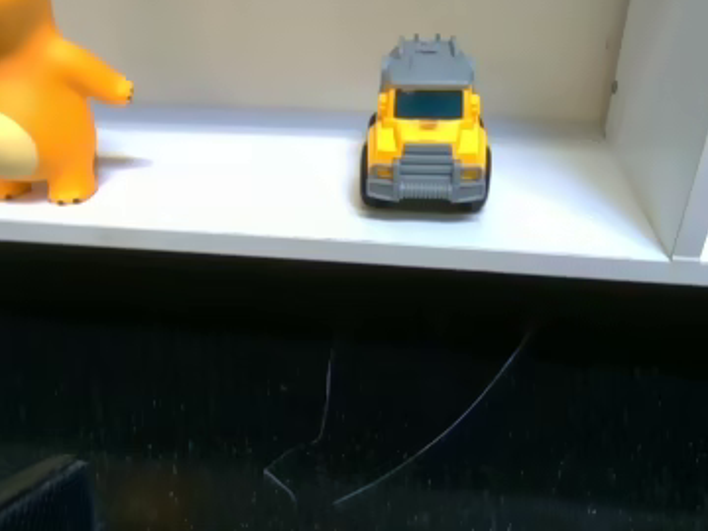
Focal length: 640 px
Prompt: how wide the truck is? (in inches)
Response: 2.1in

